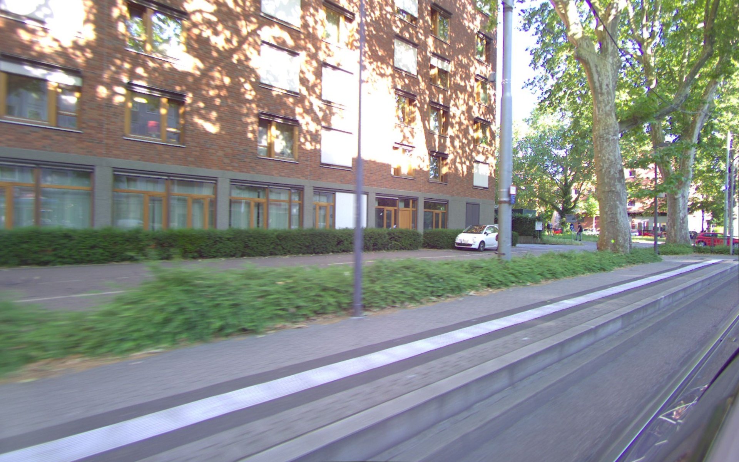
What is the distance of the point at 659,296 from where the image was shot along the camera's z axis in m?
6.49

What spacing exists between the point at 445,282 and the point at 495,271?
5.14 ft

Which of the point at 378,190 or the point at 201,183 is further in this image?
the point at 378,190

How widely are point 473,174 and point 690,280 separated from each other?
19.4 m

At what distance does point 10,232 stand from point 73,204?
104 inches

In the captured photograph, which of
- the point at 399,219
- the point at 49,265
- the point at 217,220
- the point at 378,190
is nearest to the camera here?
the point at 49,265

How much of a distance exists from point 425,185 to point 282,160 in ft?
32.7

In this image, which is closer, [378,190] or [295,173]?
[295,173]

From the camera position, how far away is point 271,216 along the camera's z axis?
58.1 ft

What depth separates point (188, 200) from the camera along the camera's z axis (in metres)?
15.0

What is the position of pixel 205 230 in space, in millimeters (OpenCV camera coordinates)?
(-5675, 132, 13611)

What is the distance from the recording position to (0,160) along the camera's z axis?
1151cm

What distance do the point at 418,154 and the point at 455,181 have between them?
3881 mm

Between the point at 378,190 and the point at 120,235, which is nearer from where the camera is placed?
the point at 120,235

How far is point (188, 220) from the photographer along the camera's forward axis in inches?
592

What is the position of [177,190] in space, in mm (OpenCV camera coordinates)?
(-7286, -1334, 14848)

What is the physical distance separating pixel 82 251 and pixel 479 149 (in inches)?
953

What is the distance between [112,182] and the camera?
44.1 ft

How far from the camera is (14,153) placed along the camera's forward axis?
38.1ft

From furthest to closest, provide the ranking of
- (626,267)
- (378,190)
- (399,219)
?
(399,219) → (378,190) → (626,267)

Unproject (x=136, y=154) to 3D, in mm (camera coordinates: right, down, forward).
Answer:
(-8179, -2485, 13695)

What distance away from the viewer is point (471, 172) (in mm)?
27204

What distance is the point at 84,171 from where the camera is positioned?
1312cm
